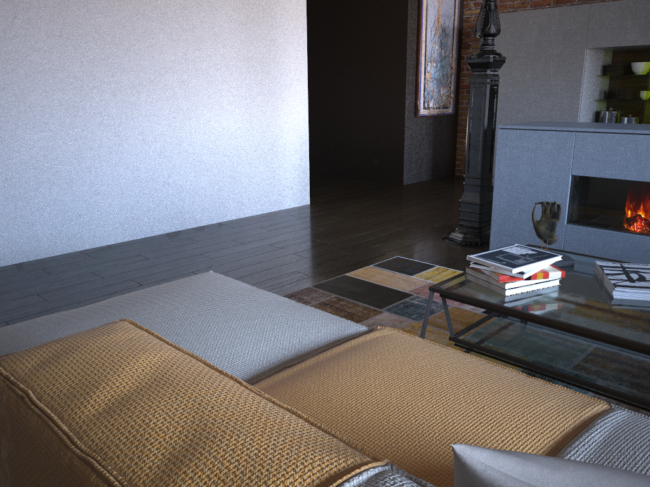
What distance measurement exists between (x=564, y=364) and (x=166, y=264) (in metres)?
2.53

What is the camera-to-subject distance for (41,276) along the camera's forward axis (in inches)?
133

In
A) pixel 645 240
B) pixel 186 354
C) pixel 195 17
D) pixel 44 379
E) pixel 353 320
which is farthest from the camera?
pixel 195 17

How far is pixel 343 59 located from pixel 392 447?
6.28 metres

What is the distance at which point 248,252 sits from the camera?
3845 millimetres

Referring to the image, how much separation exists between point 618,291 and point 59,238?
3.41 metres

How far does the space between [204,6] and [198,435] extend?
4.20 metres

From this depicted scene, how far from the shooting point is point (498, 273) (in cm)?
185

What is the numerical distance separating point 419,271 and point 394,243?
0.70m

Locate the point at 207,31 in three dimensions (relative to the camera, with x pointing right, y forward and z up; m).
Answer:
(-0.90, 4.35, 1.67)

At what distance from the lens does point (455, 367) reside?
139cm

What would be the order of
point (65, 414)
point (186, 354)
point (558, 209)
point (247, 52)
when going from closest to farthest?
1. point (65, 414)
2. point (186, 354)
3. point (558, 209)
4. point (247, 52)

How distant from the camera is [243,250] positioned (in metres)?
3.89

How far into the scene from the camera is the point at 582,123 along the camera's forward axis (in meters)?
3.65

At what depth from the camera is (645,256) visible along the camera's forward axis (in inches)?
122

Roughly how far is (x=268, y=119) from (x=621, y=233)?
298cm

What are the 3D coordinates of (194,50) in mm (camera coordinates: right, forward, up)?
(-995, 4293, 1502)

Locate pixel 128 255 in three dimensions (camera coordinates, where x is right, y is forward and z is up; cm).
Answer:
(-133, 380, -6)

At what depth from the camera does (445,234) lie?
422cm

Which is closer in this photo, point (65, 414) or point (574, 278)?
point (65, 414)

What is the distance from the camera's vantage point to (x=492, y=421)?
1137 millimetres

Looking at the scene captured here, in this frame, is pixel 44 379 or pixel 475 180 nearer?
pixel 44 379

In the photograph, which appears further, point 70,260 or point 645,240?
point 70,260
